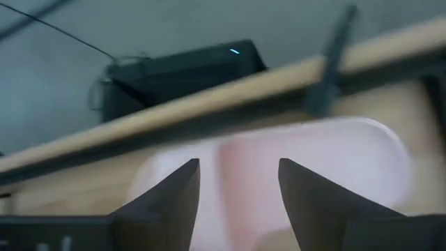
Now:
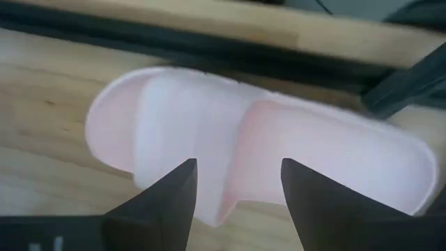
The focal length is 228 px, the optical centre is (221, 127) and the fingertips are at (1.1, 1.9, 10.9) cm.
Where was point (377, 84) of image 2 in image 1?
[302, 98]
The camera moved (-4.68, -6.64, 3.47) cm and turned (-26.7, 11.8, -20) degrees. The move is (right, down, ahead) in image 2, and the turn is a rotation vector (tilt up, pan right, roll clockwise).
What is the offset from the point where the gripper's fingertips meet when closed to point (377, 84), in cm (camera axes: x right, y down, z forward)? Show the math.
Same point in image 1: (302, 98)
Lens distortion: small
Corrected for the turn = (302, 98) rotated by (26.7, -11.8, 20) degrees = (286, 8)
Parallax in x = 286 - 377 = -91 px
Pixels from centre = 286 - 221 = 65 px
Depth = (focal length × move right - pixels from centre × move ahead) / parallax = (228 × (-4.68) - 65 × 3.47) / (-91) = (-1067.04 - 225.55) / (-91) = -1292.59 / (-91) = 14.2 cm
Right of the camera ≈ 9.9 cm
Down from the camera ≈ -2.7 cm
From the fingertips = (right, down, depth) - fingertips = (9.9, -2.7, 14.2) - (1.1, 1.9, 10.9) = (8.8, -4.6, 3.3) cm
Between the fingers? no
